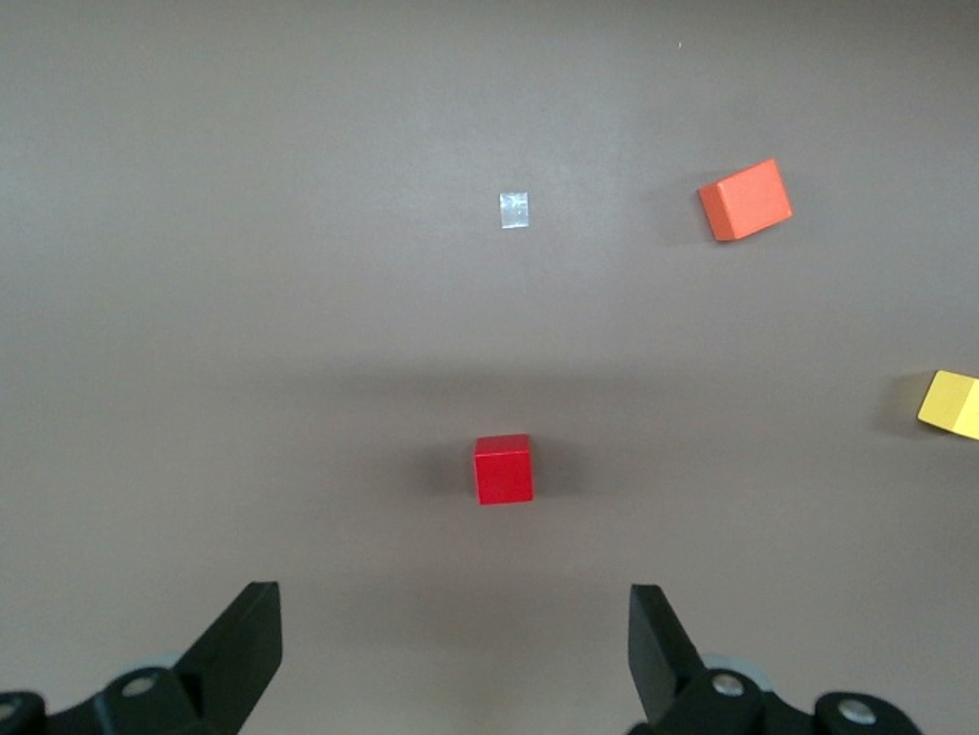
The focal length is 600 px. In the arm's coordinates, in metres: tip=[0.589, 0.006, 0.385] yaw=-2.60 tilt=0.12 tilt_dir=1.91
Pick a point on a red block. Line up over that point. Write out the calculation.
Red block: at (500, 458)
Spot straight below the gripper: (493, 353)
Error right in the picture ≈ 0.007 m
Error up in the picture ≈ -0.084 m
Picture right, in the arm's axes = (cos(yaw), sin(yaw)) = (cos(-2.60), sin(-2.60)) = (-0.857, -0.516)
Picture up, in the arm's axes = (-sin(yaw), cos(yaw)) = (0.516, -0.857)
Move = error right × picture right + error up × picture up = 0.007 × (-0.857, -0.516) + (-0.084) × (0.516, -0.857) = (-0.049, 0.068) m
Target = tip + move = (0.589, 0.006) + (-0.049, 0.068) = (0.540, 0.074) m
Distance to move = √((-0.049)² + 0.068²) = 0.084 m
Lined up already (within 0.02 m)? 0.084 ≥ 0.02, so no
